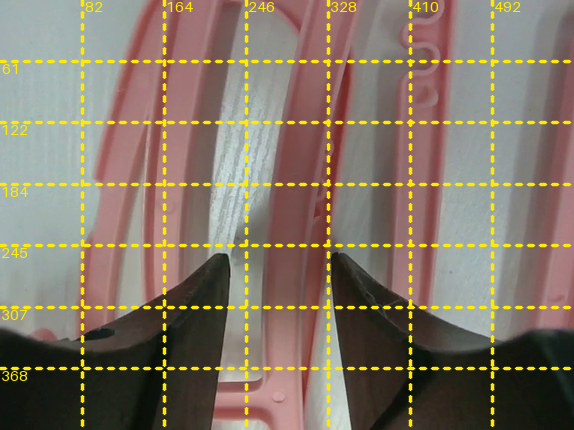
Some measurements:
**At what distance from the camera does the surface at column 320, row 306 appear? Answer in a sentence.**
The z-distance from the camera to the surface at column 320, row 306 is 15.0 cm.

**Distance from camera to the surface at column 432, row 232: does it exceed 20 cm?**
no

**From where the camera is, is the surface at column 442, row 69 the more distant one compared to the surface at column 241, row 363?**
no

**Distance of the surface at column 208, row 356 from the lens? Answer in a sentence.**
In camera coordinates, the surface at column 208, row 356 has a depth of 10.4 cm.

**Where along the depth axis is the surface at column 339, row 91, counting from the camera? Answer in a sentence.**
The camera sees the surface at column 339, row 91 at a depth of 12.4 cm.

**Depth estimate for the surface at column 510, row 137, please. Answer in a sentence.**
From the viewpoint of this photo, the surface at column 510, row 137 is 12.5 cm away.

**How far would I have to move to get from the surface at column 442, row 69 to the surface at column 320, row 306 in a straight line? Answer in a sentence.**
The vector from the surface at column 442, row 69 to the surface at column 320, row 306 has a length of 9.2 cm.

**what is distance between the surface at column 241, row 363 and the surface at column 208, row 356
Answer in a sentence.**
The surface at column 241, row 363 and the surface at column 208, row 356 sit about 6.5 cm from each other.

